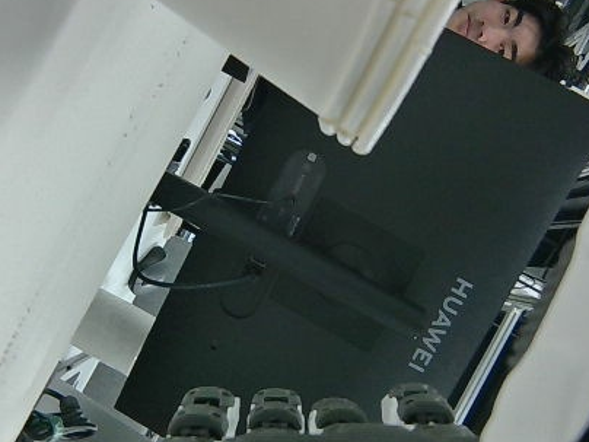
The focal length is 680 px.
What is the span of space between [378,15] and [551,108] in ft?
1.893

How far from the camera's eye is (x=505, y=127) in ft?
2.231

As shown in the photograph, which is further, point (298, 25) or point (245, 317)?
point (245, 317)

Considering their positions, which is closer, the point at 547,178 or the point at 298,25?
the point at 298,25

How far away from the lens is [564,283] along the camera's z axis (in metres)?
0.093

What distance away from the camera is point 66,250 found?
1.277ft

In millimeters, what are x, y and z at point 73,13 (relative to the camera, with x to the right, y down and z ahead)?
(-82, -77, 252)

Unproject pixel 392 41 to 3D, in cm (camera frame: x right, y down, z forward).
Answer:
(2.3, -4.1, 15.7)

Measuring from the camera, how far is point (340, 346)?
2.320 ft

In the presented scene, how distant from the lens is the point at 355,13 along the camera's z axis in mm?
158

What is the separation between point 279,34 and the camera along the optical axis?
0.172m

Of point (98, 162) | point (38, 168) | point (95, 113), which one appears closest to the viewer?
point (38, 168)

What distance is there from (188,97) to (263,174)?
243 millimetres

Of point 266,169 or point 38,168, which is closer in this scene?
point 38,168

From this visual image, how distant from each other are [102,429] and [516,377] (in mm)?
821

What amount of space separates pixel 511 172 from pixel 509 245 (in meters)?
0.073

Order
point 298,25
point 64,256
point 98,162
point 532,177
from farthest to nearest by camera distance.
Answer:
point 532,177 > point 64,256 > point 98,162 > point 298,25

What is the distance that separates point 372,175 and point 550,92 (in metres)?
0.193

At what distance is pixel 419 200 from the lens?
68.8cm

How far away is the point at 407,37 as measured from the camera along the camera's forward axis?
0.513 ft

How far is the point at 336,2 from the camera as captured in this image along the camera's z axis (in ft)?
0.521

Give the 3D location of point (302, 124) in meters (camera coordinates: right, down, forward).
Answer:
(0.008, -0.099, 0.703)

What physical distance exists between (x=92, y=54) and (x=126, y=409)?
1.835ft
